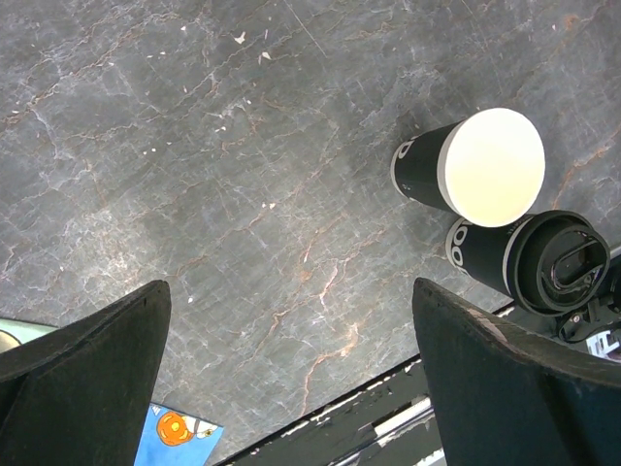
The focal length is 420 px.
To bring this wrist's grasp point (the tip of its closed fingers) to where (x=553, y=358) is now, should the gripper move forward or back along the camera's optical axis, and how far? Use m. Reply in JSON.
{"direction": "back", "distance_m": 0.070}

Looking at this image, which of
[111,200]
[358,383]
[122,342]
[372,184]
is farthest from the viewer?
[358,383]

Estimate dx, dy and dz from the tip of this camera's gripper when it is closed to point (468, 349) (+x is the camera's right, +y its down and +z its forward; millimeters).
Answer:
(46, 9, -47)

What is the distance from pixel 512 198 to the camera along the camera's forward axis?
32.6 cm

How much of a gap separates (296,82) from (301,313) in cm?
21.3

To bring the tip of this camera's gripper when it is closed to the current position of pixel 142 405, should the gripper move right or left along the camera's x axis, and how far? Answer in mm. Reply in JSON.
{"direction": "left", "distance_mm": 41}

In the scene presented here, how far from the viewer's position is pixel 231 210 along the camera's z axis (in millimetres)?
369

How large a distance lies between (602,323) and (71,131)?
0.606 m

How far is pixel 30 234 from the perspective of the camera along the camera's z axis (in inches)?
12.68

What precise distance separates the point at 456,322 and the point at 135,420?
91 mm

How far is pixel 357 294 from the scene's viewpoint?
1.378ft

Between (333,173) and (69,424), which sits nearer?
(69,424)

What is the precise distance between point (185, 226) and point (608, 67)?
49.1 cm

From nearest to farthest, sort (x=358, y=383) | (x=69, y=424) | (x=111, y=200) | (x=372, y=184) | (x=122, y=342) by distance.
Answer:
1. (x=69, y=424)
2. (x=122, y=342)
3. (x=111, y=200)
4. (x=372, y=184)
5. (x=358, y=383)

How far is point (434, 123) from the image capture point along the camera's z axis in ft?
1.375

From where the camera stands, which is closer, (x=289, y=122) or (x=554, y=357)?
(x=554, y=357)

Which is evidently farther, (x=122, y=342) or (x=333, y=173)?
(x=333, y=173)

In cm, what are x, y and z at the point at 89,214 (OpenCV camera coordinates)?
(-18.0, -1.5, 33.3)

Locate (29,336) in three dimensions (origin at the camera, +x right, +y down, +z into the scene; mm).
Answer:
(-226, 83, 326)

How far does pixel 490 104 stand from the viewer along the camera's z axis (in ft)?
1.432

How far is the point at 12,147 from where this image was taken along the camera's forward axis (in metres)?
0.310

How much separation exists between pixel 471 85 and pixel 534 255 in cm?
19.1

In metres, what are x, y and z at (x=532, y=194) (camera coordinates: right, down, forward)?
(0.172, -0.030, 0.331)

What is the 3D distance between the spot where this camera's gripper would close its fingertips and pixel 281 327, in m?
0.262

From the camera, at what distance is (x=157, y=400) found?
37.2cm

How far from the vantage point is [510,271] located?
343 millimetres

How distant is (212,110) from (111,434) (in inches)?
11.73
